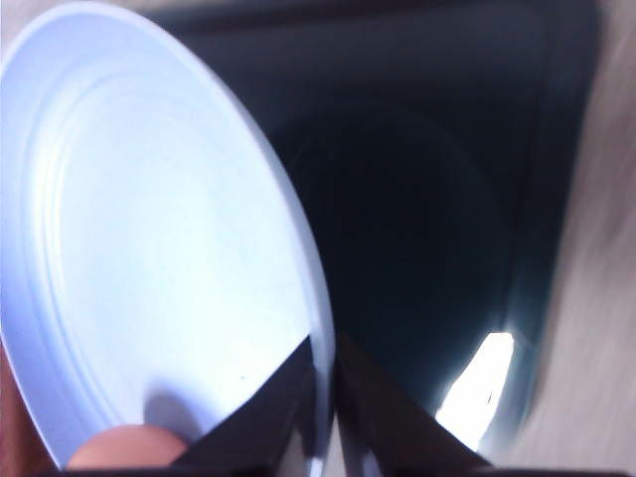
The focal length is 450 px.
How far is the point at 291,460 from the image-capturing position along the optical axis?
0.072 metres

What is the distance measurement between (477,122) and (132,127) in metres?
0.120

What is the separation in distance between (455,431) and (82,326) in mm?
173

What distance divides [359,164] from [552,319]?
85 mm

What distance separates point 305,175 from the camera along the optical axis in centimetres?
18.6

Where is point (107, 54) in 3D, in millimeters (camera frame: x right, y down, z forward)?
(-72, -60, 149)

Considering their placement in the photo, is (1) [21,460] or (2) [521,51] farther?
(1) [21,460]

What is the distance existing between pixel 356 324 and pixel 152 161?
0.322ft

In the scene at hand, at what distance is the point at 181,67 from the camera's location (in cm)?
13.4

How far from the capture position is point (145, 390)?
19.1cm

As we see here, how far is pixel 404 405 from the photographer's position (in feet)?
0.274

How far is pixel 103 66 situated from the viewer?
0.154 meters

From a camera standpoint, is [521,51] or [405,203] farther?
[405,203]

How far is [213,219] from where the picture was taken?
0.149m

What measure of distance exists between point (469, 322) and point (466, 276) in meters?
0.016

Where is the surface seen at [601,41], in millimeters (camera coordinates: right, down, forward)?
(79, -56, 129)

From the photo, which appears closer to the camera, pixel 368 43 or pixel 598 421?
pixel 598 421

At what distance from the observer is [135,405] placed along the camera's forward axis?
197 mm

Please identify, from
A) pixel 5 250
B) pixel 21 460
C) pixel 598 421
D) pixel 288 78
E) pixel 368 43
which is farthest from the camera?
pixel 21 460

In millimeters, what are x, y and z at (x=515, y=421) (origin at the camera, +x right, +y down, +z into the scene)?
(63, 61, 150)

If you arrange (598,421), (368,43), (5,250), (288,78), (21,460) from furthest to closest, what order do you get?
(21,460) > (5,250) > (288,78) > (368,43) > (598,421)

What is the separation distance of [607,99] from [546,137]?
0.065 ft

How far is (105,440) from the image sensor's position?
0.588 ft
